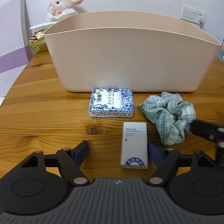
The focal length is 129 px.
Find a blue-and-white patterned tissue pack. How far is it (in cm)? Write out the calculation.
Location: (111, 103)
Edge pixels: (89, 103), (133, 103)
Size in the image = 133 − 89 = 44 px
True size ≈ 6.3 cm
Distance from the camera = focal length × true size / size in the image = 129 × 6.3 / 44 = 18.5 cm
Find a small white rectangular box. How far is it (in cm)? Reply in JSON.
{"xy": [134, 144], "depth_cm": 15.0}
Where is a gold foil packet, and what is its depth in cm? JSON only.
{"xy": [38, 43], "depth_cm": 33.9}
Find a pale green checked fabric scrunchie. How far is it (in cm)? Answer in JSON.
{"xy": [169, 117], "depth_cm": 15.1}
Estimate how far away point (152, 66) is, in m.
0.17
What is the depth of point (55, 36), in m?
0.13
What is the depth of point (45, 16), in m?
0.41
